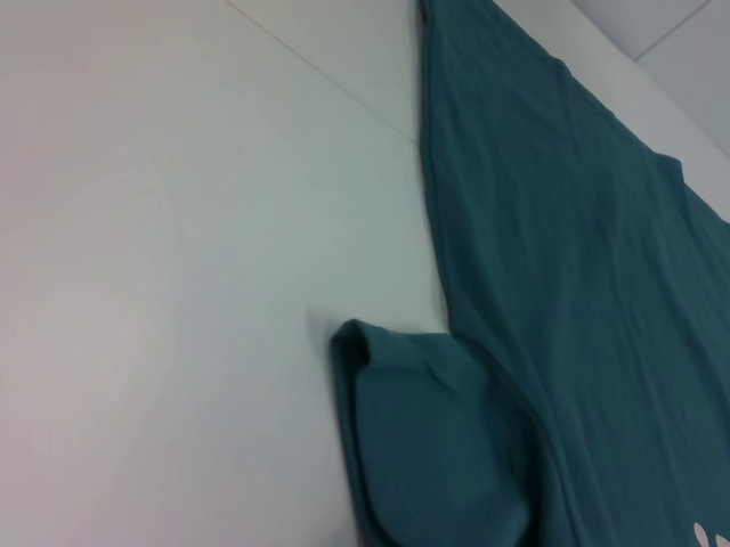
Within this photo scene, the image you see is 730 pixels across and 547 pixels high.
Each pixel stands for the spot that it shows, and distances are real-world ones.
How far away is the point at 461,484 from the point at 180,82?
18.5cm

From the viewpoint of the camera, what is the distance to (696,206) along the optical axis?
719mm

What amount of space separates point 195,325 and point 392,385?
79 mm

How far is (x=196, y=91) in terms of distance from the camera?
0.899ft

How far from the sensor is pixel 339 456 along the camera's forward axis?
22.3 cm

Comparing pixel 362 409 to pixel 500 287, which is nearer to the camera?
pixel 362 409

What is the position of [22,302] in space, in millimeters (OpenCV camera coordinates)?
(-85, 6, 178)

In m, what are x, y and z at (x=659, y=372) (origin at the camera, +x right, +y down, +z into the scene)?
(0.185, 0.057, 0.430)

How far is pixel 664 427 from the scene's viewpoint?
1.282 ft

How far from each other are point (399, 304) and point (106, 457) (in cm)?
14.5

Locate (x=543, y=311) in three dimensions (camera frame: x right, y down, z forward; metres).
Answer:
(0.098, 0.017, 0.367)

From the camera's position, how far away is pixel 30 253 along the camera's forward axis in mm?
187

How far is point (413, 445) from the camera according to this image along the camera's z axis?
247mm

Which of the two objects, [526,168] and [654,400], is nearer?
[654,400]

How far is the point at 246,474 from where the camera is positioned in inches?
7.72

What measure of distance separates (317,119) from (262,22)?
0.058 meters

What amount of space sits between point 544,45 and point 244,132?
19.59 inches

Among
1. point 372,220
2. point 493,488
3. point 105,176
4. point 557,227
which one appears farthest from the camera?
point 557,227

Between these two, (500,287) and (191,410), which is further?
(500,287)

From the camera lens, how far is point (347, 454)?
22.6 centimetres

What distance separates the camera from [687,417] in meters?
0.420

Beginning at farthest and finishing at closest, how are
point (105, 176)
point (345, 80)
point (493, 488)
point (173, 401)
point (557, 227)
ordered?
point (557, 227) → point (345, 80) → point (493, 488) → point (105, 176) → point (173, 401)

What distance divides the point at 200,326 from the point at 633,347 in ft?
0.994
